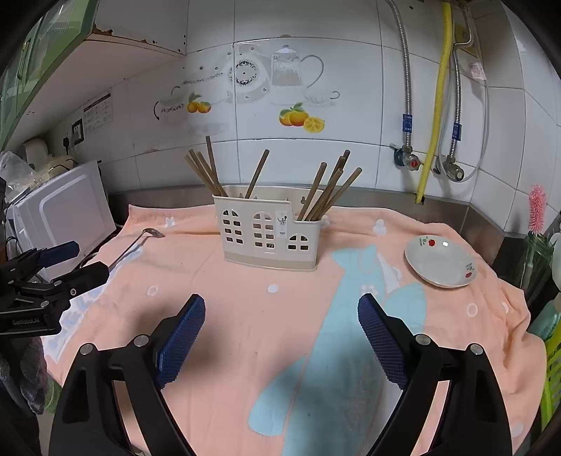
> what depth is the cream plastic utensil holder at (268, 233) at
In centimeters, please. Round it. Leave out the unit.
38
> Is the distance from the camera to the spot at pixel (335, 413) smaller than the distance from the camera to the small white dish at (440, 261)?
Yes
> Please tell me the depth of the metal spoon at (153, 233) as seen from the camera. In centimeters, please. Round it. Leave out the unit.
49
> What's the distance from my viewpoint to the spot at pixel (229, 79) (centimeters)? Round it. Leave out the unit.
38
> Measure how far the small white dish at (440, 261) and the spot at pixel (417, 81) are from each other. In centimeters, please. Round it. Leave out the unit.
42
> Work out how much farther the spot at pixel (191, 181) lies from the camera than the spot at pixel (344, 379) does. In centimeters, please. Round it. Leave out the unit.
30
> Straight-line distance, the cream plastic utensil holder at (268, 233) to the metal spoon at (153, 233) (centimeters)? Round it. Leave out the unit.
33
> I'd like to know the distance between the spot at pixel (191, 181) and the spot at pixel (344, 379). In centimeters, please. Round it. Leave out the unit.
55
